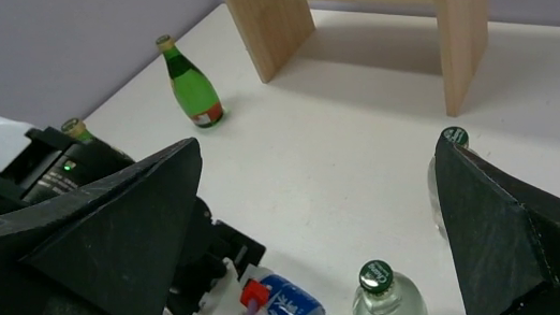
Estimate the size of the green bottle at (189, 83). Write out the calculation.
Real size ≈ 18.5 cm
Endpoints: (163, 37), (213, 125)
Size in the image = √((213 − 163)² + (125 − 37)²) = 101 px
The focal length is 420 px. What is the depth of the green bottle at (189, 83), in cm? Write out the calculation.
Distance = focal length × real size ÷ size in the image = 420 × 18.5 ÷ 101 = 76.9 cm
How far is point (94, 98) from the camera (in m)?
0.962
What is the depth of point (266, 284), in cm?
39.3
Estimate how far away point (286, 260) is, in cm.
55.0
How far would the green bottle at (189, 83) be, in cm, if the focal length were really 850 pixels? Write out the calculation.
Distance = focal length × real size ÷ size in the image = 850 × 18.5 ÷ 101 = 155.7 cm
